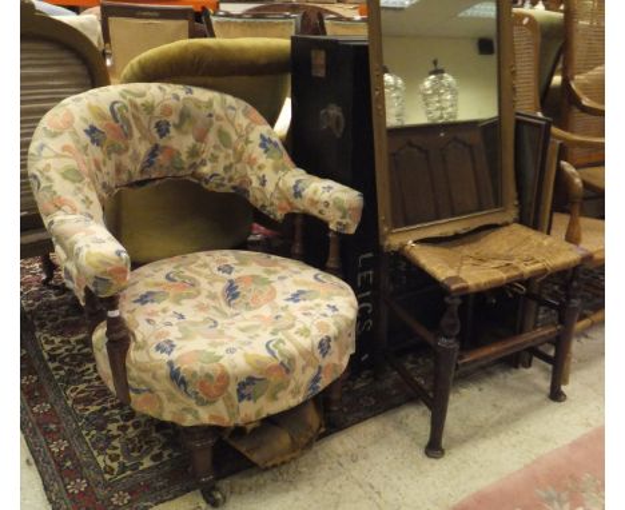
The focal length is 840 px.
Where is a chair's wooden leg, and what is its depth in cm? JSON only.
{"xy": [444, 375], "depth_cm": 203.0}
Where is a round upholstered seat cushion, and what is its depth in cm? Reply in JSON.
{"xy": [230, 335], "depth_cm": 182.6}
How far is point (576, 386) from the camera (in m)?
2.38
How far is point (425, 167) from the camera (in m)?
2.17
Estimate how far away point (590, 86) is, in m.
2.72
